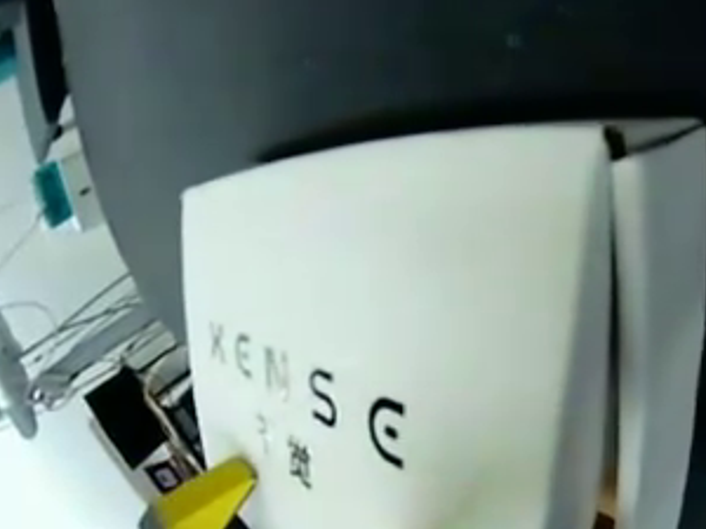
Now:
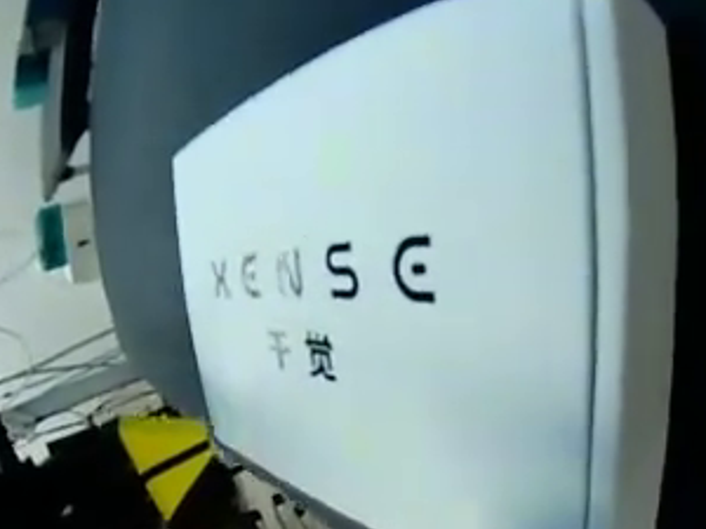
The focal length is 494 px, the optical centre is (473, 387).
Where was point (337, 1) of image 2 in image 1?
[319, 19]
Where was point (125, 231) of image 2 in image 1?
[134, 212]
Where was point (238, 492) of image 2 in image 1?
hidden
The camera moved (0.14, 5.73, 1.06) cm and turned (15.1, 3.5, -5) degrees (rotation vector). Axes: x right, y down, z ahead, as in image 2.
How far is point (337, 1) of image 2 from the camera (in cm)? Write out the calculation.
Same point in image 1: (319, 19)
Lens distortion: too large to triangulate
Depth by eye ≈ 14.2 cm
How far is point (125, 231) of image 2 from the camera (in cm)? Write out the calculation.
Same point in image 1: (134, 212)
Lens distortion: too large to triangulate
Depth by eye ≈ 39.7 cm
